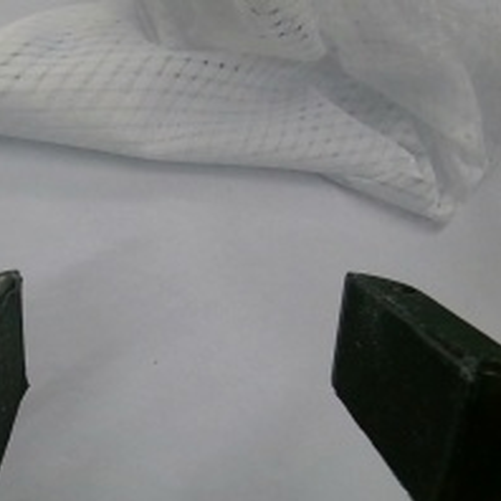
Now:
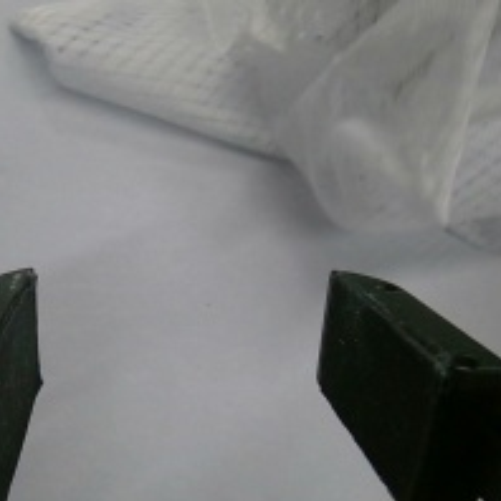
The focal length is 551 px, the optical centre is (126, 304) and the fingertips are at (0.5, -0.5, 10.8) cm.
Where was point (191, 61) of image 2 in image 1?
[127, 81]
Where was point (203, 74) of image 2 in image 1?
[142, 93]
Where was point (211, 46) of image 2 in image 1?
[148, 59]
